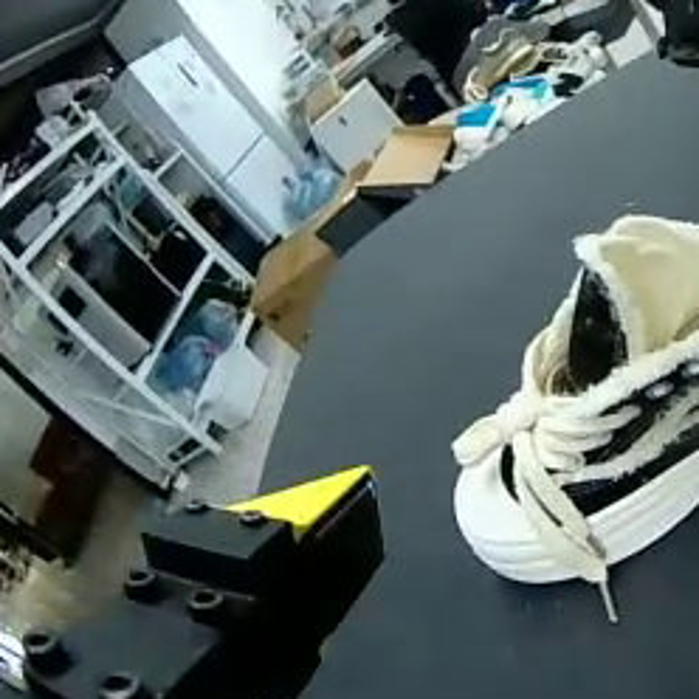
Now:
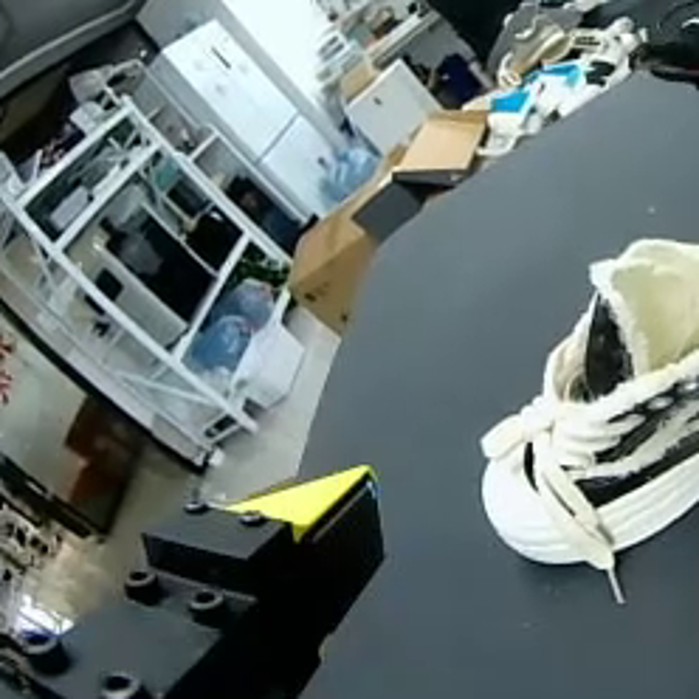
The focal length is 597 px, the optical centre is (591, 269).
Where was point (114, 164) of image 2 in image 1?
[78, 181]
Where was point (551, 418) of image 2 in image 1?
[532, 415]
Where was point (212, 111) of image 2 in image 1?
[178, 128]
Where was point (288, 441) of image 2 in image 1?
[251, 464]
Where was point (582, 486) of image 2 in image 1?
[569, 491]
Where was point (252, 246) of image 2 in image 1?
[216, 266]
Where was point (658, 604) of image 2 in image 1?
[652, 613]
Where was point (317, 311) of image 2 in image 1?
[280, 331]
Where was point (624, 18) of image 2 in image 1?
[592, 31]
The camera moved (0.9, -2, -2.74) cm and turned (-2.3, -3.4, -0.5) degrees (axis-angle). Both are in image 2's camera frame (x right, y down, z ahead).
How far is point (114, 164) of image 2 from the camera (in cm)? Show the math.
Same point in image 1: (78, 181)
Lens distortion: too large to triangulate
Estimated depth ≈ 258.8 cm
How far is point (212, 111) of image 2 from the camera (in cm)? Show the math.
Same point in image 1: (178, 128)
Lens distortion: too large to triangulate
Estimated depth ≈ 338.0 cm
